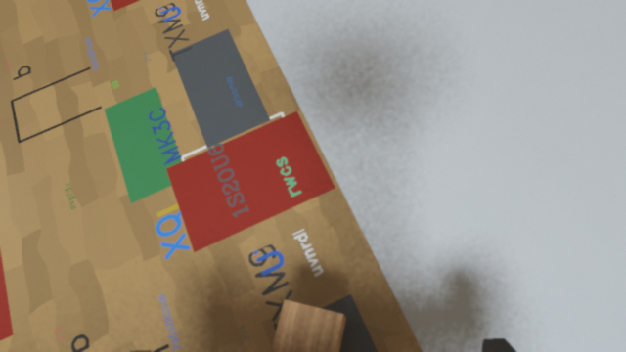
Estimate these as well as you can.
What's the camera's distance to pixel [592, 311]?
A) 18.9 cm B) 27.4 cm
A
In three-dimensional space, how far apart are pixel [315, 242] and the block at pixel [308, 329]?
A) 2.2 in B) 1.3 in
A
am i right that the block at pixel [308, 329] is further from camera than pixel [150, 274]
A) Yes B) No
B
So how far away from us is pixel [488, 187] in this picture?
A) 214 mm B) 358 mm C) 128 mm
A
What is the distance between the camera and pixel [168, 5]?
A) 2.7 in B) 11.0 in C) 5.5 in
B
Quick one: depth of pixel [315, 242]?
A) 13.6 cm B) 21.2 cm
B
